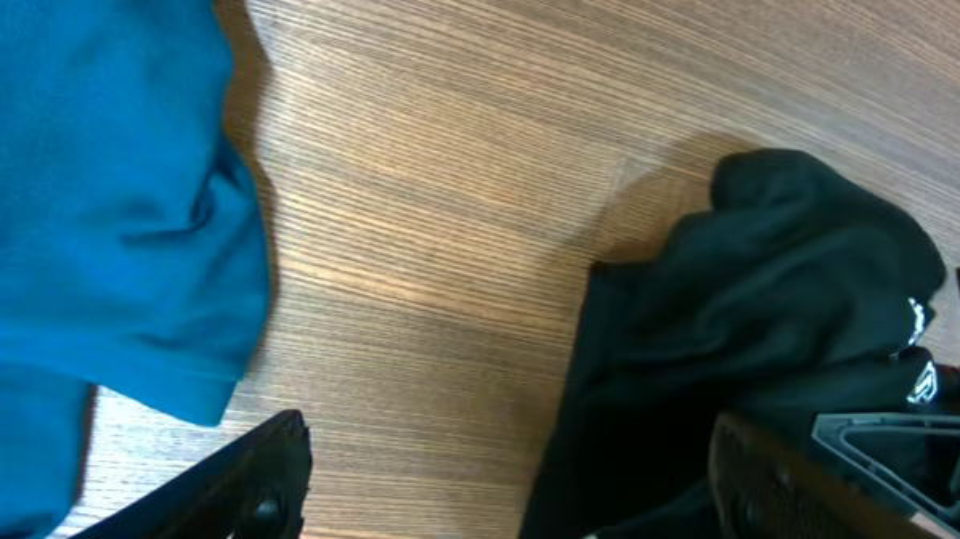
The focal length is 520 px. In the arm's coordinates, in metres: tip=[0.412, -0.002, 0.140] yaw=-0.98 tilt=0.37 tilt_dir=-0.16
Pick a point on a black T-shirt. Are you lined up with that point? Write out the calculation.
Black T-shirt: pixel (753, 331)
Going straight down, the gripper lands at: (427, 261)
Offset right in the image ~ 0.147 m
Offset up in the image ~ -0.031 m
Image right, in the arm's axes = (cos(yaw), sin(yaw)) = (cos(-0.98), sin(-0.98)) = (0.557, -0.830)
Image up, in the arm's axes = (-sin(yaw), cos(yaw)) = (0.830, 0.557)
Move = offset right * image right + offset up * image up = 0.147 * (0.557, -0.830) + (-0.031) * (0.830, 0.557) = (0.056, -0.139) m
New position = tip + move = (0.412, -0.002) + (0.056, -0.139) = (0.468, -0.141) m
Length of the move = sqrt(0.056**2 + (-0.139)**2) = 0.150 m
Lined up (within 0.02 m)? 0.150 >= 0.02, so no
